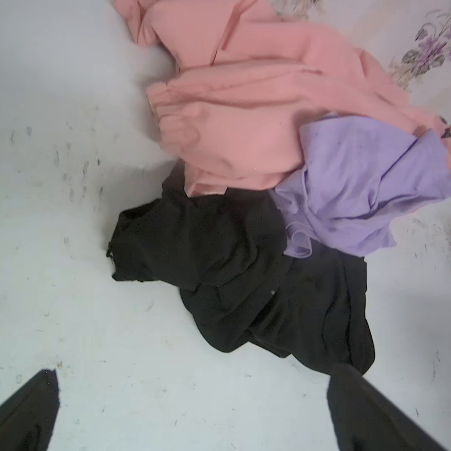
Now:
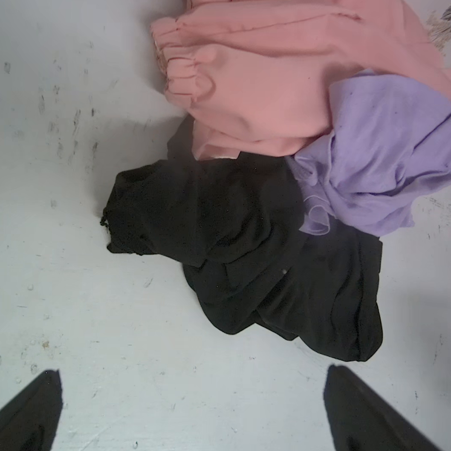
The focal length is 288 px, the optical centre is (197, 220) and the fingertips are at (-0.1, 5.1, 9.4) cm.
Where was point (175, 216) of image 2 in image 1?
[170, 246]
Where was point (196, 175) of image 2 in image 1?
[188, 210]
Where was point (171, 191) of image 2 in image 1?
[166, 224]
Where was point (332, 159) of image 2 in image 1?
[307, 189]
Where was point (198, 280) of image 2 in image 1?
[193, 303]
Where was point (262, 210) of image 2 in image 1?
[248, 237]
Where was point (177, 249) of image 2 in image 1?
[174, 275]
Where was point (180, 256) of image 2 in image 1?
[177, 281]
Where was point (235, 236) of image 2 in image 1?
[225, 262]
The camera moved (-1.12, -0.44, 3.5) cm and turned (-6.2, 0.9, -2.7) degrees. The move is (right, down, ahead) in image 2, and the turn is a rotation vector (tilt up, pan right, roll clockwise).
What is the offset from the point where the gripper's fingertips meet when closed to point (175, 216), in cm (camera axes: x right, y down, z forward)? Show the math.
In image 1: (170, 246)
Lens distortion: small
With the camera's turn undone = (170, 246) rotated by (6.2, -0.9, 2.7) degrees = (165, 213)
Disparity in x = 165 - 175 = -10 px
Pixels from centre = 165 - 197 = -32 px
Depth = (focal length × move right - pixels from centre × move ahead) / disparity = (288 × (-1.12) - (-32) × 3.5) / (-10) = (-322.56 - (-112)) / (-10) = -210.56 / (-10) = 21.1 cm
Right of the camera = (x - centre x) × depth / focal length = (175 - 197) × 21.1 / 288 = -1.6 cm
Down from the camera = (y - centre y) × depth / focal length = (216 - 220) × 21.1 / 288 = -0.3 cm
From the fingertips = (right, down, depth) - fingertips = (-1.6, -0.3, 21.1) - (-0.1, 5.1, 9.4) = (-1.5, -5.4, 11.7) cm
Between the fingers? no
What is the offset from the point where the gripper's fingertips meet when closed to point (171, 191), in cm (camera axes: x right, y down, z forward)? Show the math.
In image 1: (166, 224)
Lens distortion: small
With the camera's turn undone = (166, 224) rotated by (6.2, -0.9, 2.7) degrees = (162, 191)
Disparity in x = 162 - 171 = -9 px, too small to triangulate
Depth ≈ 20.7 cm
Right of the camera = (x - centre x) × depth / focal length = (171 - 197) × 20.7 / 288 = -1.9 cm
Down from the camera = (y - centre y) × depth / focal length = (191 - 220) × 20.7 / 288 = -2.1 cm
From the fingertips = (right, down, depth) - fingertips = (-1.9, -2.1, 20.7) - (-0.1, 5.1, 9.4) = (-1.8, -7.2, 11.3) cm
Between the fingers? no
